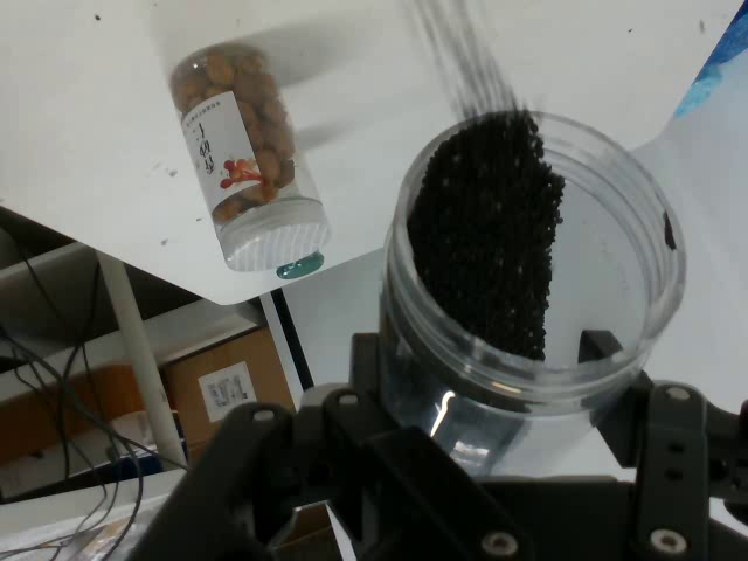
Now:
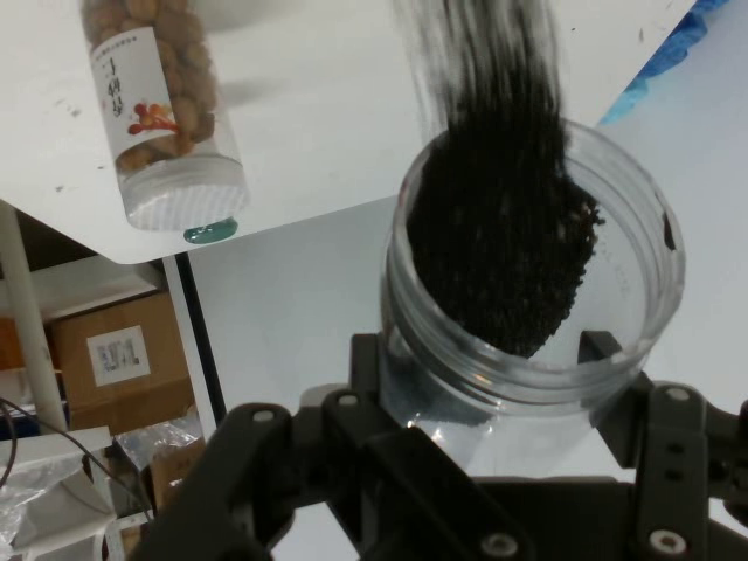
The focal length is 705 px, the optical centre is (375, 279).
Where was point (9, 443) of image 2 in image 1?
[137, 481]
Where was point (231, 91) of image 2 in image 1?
[307, 136]
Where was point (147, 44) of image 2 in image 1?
[230, 107]
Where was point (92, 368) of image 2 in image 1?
[205, 405]
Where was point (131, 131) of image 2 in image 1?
[223, 185]
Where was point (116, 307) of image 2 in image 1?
[221, 347]
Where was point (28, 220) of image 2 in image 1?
[137, 273]
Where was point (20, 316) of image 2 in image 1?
[136, 362]
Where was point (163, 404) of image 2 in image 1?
hidden
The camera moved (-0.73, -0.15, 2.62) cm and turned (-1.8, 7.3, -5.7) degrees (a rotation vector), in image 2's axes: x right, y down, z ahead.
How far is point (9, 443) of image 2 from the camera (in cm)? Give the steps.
Match in image 1: (137, 481)
Lens distortion: small
With the camera's turn undone = (137, 481) rotated by (1.8, -7.3, 5.7) degrees = (15, 437)
Disparity in x = 15 - 9 = 6 px, too small to triangulate
Depth by eye ≈ 97.7 cm
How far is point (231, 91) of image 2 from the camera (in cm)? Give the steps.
Match in image 1: (307, 136)
Lens distortion: small
With the camera's turn undone = (307, 136) rotated by (1.8, -7.3, 5.7) degrees = (230, 99)
Disparity in y = 99 - 91 = 8 px, too small to triangulate
Depth by eye ≈ 51.8 cm
